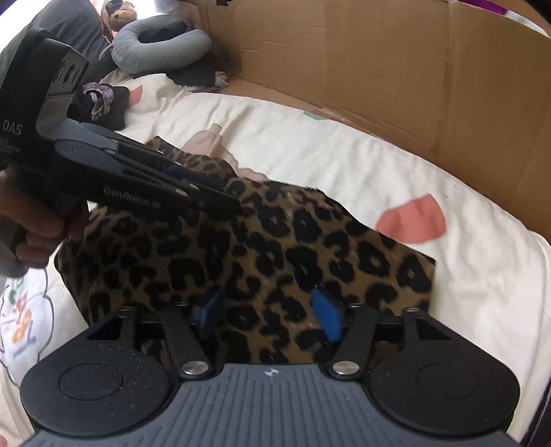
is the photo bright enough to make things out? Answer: yes, it's evenly lit and most things are easy to see.
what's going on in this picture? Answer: a dark animal-print garment is laid out on a pale patterned quilt, with a black gripper at the bottom edge and a hand holding a black device on the left.
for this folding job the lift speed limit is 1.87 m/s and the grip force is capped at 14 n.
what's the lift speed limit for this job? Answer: the lift speed limit is 1.87 m/s.
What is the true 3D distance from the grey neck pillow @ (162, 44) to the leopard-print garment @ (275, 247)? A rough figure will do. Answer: About 607 mm, straight-line.
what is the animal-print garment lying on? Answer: a pale patterned quilt
